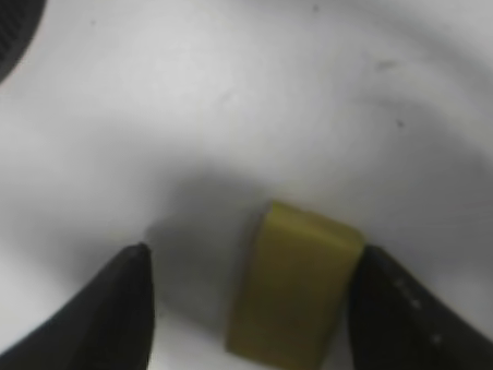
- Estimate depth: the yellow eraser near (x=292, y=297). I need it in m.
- The depth is 0.118 m.
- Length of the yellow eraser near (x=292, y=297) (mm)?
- It measures roughly 36 mm.
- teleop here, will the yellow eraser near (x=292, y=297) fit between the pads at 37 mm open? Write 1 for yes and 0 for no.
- 1
